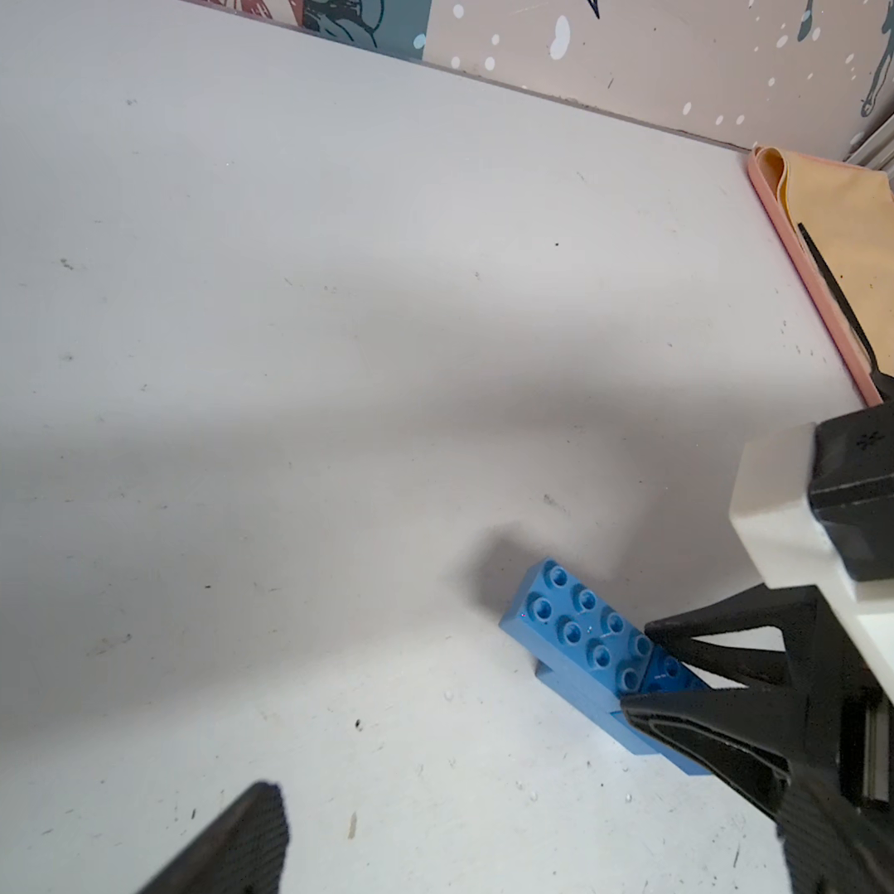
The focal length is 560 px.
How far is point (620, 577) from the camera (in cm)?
30.7
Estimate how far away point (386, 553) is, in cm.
25.4
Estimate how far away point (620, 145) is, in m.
0.474
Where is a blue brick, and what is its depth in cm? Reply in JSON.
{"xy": [601, 663], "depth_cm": 23.4}
